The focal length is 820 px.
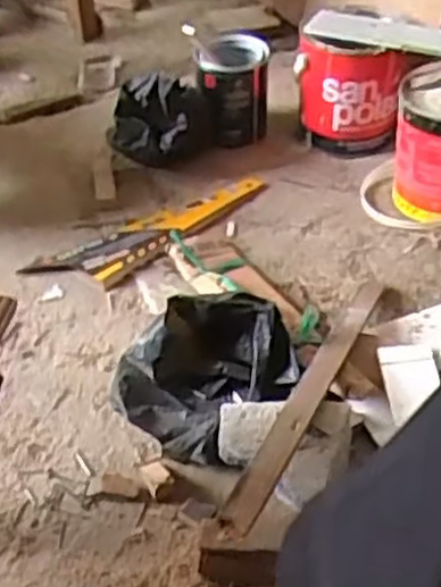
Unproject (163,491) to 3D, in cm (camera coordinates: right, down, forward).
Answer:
(-5.7, 19.6, 79.6)

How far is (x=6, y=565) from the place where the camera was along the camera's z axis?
0.754 meters

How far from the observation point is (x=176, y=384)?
909 millimetres

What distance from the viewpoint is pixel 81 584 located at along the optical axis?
28.82 inches

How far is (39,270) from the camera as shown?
106.8 centimetres

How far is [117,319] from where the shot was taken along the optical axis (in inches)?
39.56

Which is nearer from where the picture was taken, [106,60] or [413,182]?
[413,182]

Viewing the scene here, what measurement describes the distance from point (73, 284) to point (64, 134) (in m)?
0.381

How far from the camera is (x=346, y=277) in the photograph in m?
1.045

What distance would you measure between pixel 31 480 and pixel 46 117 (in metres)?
0.724

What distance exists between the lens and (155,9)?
164.5 centimetres

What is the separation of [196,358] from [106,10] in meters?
0.987

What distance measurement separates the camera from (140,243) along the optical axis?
1083 millimetres

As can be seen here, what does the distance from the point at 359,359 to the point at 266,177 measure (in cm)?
40.9

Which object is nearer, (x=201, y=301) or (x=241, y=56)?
(x=201, y=301)

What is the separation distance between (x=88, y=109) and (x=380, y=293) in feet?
2.022

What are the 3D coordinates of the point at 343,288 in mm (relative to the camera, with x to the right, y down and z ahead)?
(153, -4, 1029)

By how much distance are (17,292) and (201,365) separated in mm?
284

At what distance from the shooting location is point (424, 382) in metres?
0.861

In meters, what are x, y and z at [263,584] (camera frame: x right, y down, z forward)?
(0.038, 0.264, 0.718)

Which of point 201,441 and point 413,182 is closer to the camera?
point 201,441

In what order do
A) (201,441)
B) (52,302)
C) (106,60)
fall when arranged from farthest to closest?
1. (106,60)
2. (52,302)
3. (201,441)

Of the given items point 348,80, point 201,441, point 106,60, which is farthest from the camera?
point 106,60
